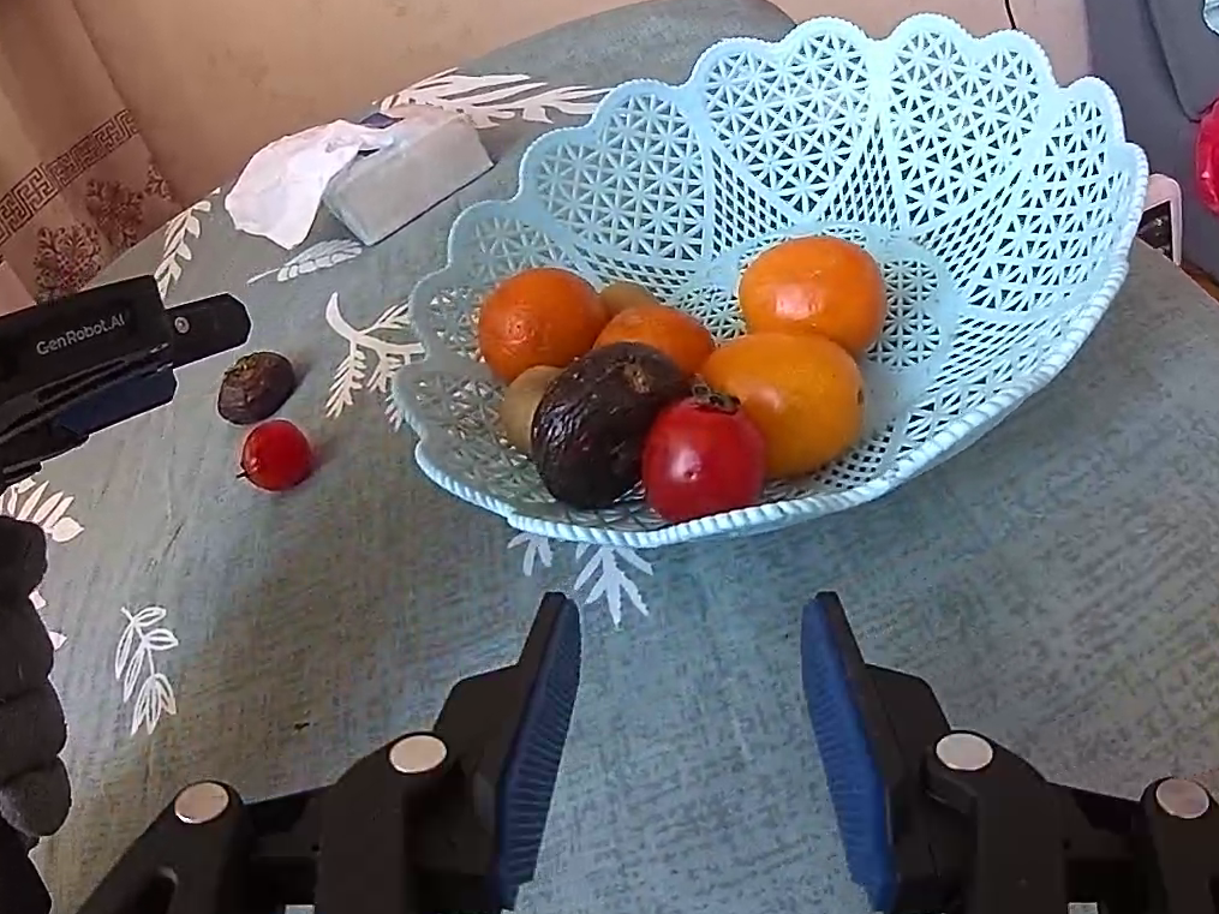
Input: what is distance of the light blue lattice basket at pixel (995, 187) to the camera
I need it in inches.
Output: I'd say 8.2 inches.
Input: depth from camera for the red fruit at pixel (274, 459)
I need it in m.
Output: It's 0.249 metres away.
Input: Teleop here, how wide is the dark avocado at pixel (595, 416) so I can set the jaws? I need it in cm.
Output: Around 2.5 centimetres across.
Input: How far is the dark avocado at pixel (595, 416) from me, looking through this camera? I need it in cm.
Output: Looks like 15.9 centimetres.
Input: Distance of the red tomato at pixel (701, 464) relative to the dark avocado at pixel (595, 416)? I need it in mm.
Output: 26 millimetres or so.
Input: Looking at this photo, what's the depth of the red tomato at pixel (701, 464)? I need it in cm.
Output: The depth is 15.2 centimetres.
